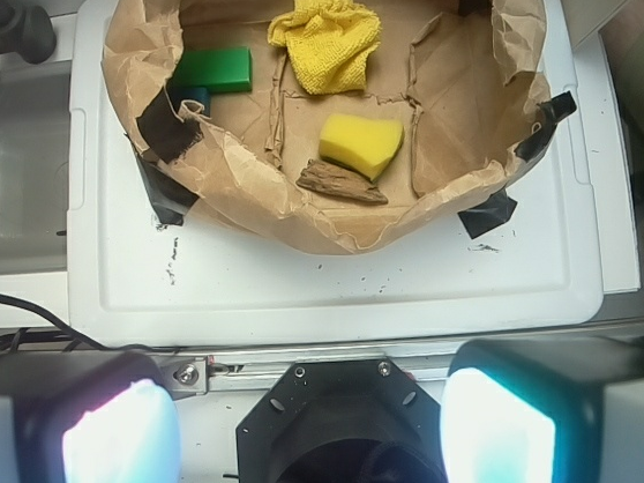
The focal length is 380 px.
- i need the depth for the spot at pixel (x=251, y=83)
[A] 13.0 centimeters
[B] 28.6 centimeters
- [B]
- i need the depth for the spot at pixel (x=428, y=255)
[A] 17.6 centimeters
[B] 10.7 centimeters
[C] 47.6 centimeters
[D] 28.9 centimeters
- [D]
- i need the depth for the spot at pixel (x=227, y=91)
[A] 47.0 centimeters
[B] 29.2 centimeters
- [B]
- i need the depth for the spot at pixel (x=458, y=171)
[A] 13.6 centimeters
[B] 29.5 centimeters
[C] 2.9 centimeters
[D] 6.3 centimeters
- [B]
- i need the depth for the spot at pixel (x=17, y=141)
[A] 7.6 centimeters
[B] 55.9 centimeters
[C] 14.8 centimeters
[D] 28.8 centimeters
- [D]
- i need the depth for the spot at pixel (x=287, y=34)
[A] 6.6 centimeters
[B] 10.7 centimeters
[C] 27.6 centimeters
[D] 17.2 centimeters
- [C]
